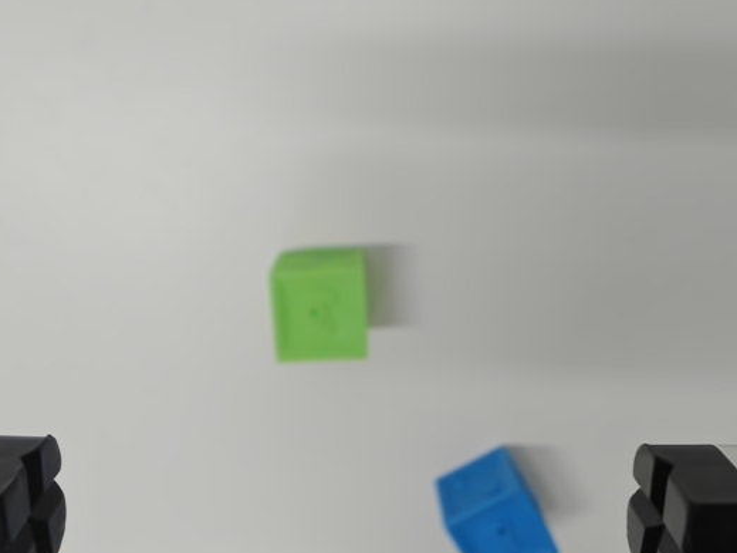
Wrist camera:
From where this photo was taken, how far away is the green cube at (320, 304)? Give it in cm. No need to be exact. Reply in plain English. Measured from the camera, the green cube at (320, 304) is 41 centimetres away.
